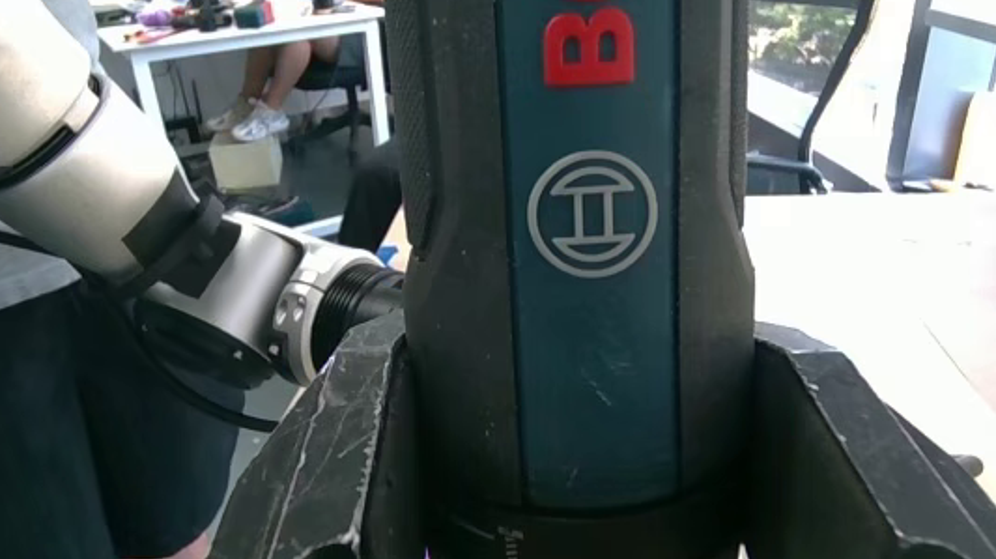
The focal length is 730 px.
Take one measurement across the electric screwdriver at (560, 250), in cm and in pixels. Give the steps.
True size ≈ 3.3 cm
Opposite edges: (413, 252), (744, 249)
Apparent size = sqrt((744 - 413)^2 + (252 - 249)^2) = 331 px
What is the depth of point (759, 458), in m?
0.08
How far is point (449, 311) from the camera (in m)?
0.07
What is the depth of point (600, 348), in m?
0.07
